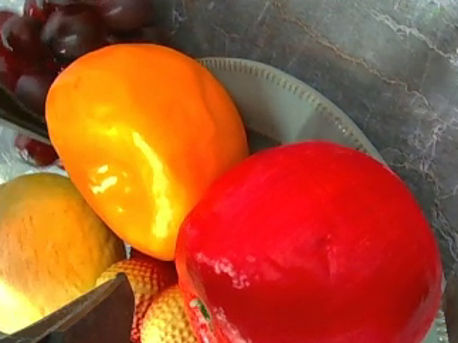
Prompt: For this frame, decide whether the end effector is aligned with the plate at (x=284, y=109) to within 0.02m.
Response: Yes

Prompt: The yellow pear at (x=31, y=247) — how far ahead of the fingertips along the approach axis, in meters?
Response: 0.063m

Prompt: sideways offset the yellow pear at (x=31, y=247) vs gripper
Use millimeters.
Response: Left 110mm

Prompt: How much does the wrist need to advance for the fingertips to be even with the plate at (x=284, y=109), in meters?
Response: 0.085m

